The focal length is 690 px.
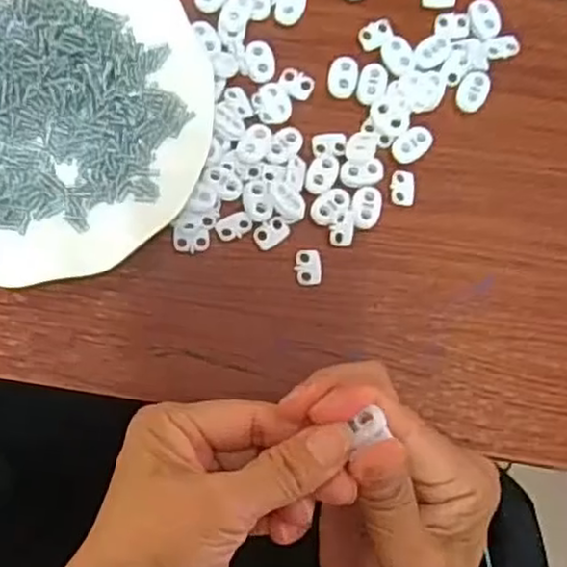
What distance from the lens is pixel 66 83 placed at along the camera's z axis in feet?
1.198

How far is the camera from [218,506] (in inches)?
8.88

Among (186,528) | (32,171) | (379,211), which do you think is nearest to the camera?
(186,528)

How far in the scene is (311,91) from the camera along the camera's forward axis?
1.331 ft

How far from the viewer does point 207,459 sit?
0.269 m

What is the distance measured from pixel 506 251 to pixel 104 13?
247 millimetres

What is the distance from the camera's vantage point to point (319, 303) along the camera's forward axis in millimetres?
373

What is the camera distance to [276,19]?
1.354 feet

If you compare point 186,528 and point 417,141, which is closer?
point 186,528

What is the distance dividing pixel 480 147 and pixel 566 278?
8.4cm

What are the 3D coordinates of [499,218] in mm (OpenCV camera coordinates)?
(110, -31, 411)

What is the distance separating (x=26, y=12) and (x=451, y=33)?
0.232 meters

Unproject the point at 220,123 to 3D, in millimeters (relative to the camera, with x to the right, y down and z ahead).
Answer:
(-36, -81, 380)

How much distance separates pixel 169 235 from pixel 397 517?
0.185 meters

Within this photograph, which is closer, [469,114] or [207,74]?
[207,74]

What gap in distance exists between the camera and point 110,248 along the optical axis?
0.340 meters

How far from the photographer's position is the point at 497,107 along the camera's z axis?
42.9cm

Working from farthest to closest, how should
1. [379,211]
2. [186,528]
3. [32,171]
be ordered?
[379,211], [32,171], [186,528]

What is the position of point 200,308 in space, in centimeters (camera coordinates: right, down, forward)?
(-4.4, 1.4, 36.0)

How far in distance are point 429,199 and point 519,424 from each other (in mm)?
126

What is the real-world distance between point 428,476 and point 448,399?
0.357 feet

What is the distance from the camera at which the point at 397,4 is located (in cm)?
43.2

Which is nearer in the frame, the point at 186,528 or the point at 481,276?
the point at 186,528
